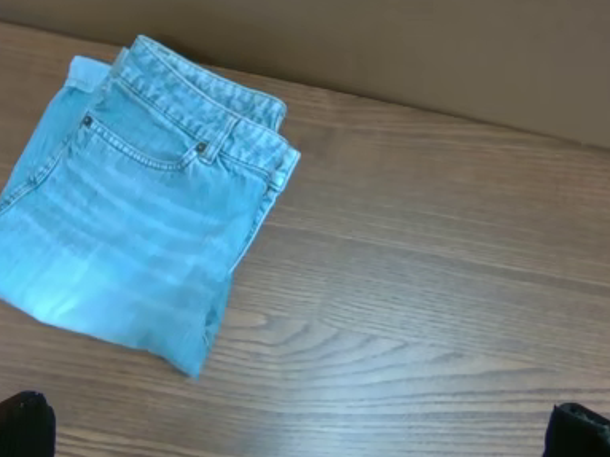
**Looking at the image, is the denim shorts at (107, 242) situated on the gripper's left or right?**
left

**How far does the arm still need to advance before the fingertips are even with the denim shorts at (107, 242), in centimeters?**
about 33.2 centimeters

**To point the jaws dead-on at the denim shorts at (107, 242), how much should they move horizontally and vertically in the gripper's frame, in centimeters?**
17.0 centimeters left, then 13.0 centimeters down

